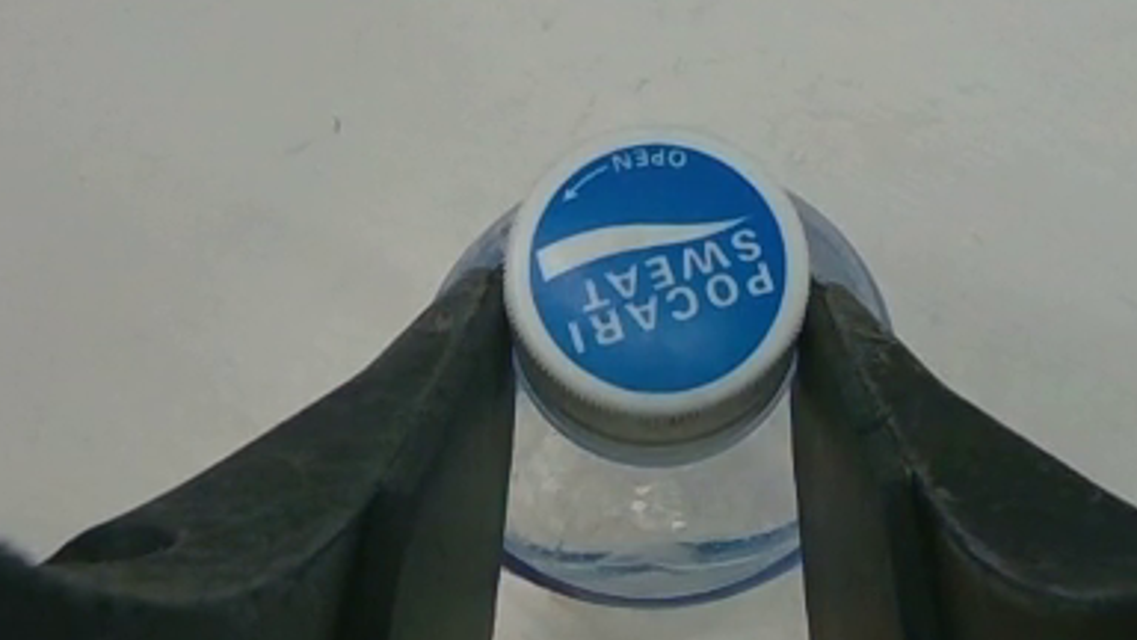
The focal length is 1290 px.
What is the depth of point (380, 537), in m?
0.077
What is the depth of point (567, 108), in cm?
38.0
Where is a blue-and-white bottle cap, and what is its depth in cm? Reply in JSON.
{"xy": [655, 250], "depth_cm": 12.2}
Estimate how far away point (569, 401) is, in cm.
11.9
